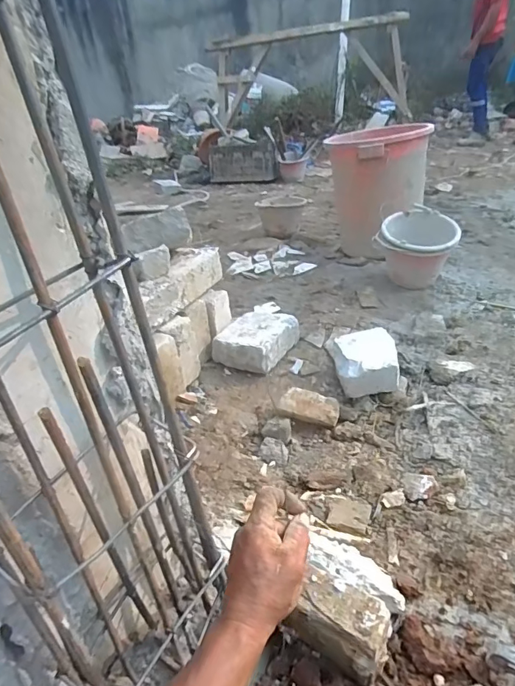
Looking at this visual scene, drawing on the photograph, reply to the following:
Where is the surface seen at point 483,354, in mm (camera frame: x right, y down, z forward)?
(668, 35, 1357)

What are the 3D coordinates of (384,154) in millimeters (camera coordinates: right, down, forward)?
(527, -782, 1907)

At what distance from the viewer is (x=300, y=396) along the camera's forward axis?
126.6cm

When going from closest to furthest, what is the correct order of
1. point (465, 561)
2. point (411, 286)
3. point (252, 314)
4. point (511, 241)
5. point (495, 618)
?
point (495, 618) → point (465, 561) → point (252, 314) → point (411, 286) → point (511, 241)

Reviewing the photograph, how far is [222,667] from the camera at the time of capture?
35.1 centimetres

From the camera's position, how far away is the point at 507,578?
0.817 metres

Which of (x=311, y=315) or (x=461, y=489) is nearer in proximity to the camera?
(x=461, y=489)

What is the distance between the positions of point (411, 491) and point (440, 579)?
0.202 meters

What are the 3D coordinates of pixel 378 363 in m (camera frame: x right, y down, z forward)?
(0.337, 0.057, 1.275)

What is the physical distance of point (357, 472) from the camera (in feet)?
3.595

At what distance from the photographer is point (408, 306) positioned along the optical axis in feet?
5.691

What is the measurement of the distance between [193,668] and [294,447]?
34.35 inches

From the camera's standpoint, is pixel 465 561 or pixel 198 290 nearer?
pixel 465 561

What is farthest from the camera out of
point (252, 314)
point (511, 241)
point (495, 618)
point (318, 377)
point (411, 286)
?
point (511, 241)

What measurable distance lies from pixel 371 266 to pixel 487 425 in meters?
1.103

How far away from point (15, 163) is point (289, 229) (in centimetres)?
229.5

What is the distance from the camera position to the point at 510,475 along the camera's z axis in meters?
0.984

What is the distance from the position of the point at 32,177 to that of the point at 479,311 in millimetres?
1502

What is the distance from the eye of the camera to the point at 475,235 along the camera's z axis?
8.105 ft

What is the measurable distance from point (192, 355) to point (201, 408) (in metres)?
0.176

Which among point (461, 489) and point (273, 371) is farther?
point (273, 371)

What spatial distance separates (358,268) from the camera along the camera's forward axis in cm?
209.9

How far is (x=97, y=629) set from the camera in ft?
1.845
